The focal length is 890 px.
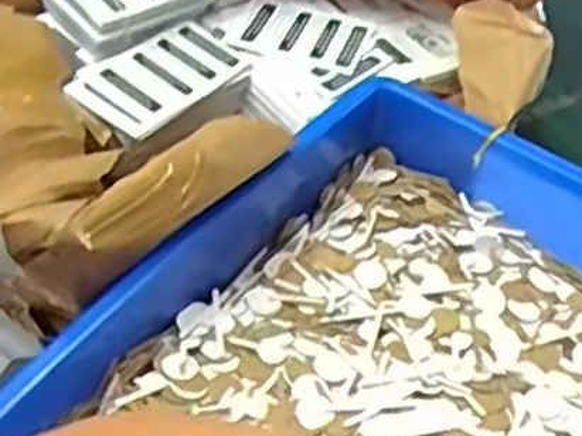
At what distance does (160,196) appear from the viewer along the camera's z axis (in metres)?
0.478

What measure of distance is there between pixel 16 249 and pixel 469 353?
0.847 feet

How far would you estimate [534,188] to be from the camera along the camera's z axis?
0.596m

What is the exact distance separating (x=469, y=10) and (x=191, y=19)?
20.4 cm

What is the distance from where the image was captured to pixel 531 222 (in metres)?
0.606

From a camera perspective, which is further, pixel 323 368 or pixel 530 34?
pixel 530 34

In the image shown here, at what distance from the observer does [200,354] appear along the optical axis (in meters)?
0.501

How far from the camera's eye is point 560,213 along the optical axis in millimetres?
595

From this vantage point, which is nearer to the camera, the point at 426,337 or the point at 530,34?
the point at 426,337

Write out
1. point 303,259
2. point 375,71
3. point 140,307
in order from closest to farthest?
point 140,307, point 303,259, point 375,71

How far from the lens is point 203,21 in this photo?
0.663 m

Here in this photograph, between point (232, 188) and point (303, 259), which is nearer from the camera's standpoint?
point (232, 188)

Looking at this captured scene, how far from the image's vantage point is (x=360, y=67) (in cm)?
64.2

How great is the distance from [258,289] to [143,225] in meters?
0.103

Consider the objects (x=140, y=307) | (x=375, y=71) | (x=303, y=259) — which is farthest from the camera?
(x=375, y=71)

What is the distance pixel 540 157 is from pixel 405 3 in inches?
7.87

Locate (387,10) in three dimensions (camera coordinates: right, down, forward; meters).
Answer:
(0.079, -0.169, 0.715)

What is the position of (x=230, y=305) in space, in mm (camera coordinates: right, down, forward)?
(-36, 52, 533)

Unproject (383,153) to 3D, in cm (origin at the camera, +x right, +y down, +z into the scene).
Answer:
(6.7, -4.7, 65.1)

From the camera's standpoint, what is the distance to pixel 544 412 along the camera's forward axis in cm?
49.3

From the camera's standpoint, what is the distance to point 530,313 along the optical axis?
552 mm

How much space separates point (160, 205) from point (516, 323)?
0.228 metres

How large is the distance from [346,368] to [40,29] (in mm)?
315
